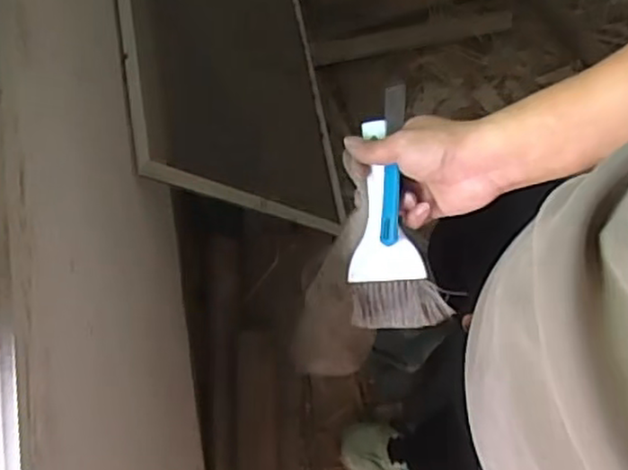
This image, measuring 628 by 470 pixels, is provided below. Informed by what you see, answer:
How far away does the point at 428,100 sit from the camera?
157.7cm

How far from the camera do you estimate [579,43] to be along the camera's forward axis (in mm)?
1642

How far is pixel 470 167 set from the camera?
0.547m

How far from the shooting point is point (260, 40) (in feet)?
4.789

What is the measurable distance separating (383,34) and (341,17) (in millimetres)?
101

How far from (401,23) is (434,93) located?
17.4 cm

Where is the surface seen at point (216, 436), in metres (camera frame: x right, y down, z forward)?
(-0.179, 0.372, 1.261)

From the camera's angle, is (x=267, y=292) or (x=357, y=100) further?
(x=357, y=100)

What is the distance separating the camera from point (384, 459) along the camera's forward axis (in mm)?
1319

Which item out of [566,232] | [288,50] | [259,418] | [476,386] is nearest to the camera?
[566,232]

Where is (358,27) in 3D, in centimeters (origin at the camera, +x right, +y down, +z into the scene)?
(10.0, -46.5, 154.4)

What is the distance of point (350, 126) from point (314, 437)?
26.28 inches

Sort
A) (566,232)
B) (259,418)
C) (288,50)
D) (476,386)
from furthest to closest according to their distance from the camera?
(288,50)
(259,418)
(476,386)
(566,232)

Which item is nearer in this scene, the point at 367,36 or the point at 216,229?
the point at 216,229

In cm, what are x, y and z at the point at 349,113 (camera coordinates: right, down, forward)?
(7.7, -26.8, 152.0)

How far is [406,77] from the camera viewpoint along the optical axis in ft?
5.119

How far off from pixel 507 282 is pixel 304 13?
1187 mm

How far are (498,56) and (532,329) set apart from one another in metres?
1.310

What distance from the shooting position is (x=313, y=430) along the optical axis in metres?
1.312

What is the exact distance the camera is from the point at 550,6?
1.625 meters

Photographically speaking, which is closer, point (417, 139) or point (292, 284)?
point (417, 139)

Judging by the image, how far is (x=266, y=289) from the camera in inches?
53.16

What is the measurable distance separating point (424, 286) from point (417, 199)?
0.249ft
